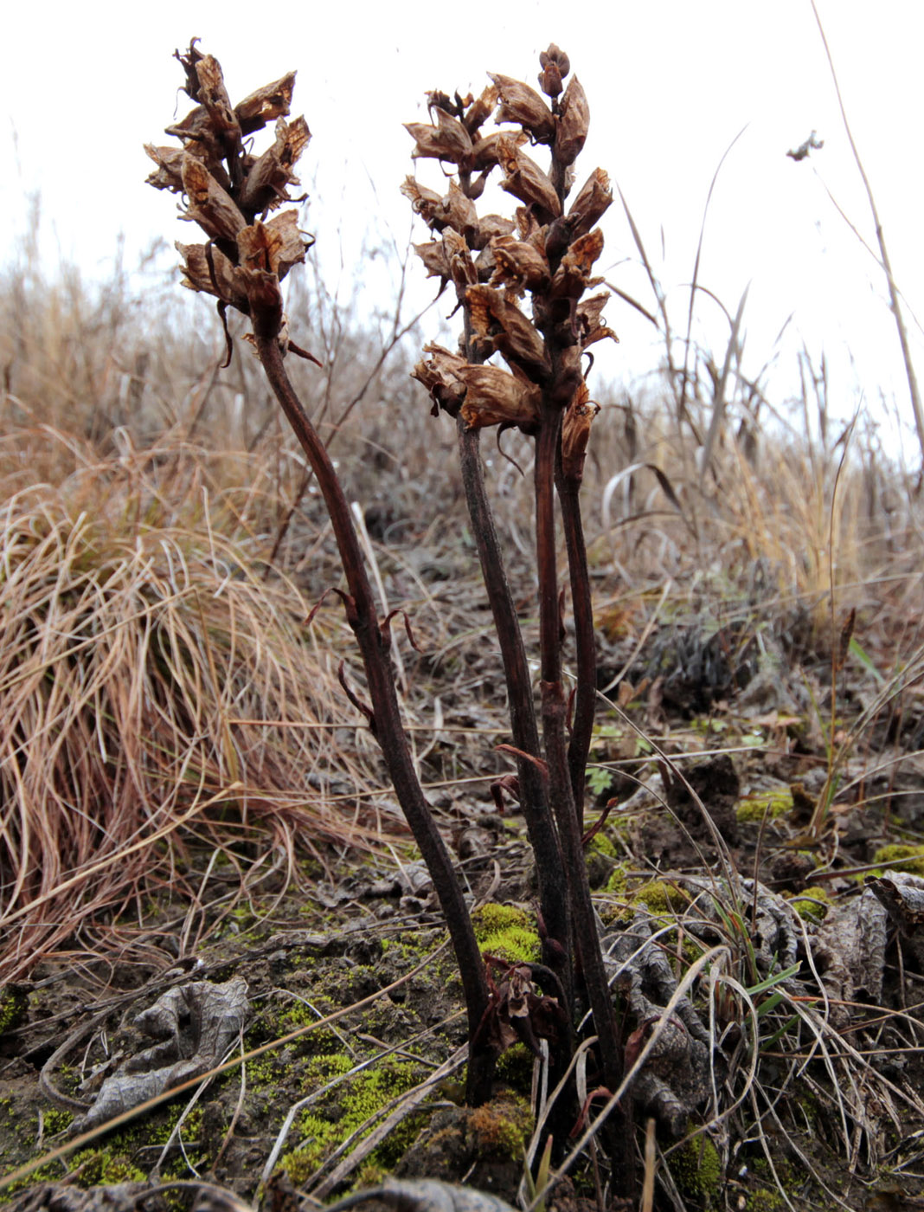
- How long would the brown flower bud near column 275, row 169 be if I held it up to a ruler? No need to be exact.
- approx. 0.02 m
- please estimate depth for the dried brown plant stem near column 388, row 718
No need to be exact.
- approx. 0.19 m
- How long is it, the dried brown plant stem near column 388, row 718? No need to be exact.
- approx. 0.15 m
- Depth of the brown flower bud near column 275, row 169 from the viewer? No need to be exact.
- approx. 0.18 m
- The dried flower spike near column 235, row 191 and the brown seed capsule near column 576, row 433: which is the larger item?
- the dried flower spike
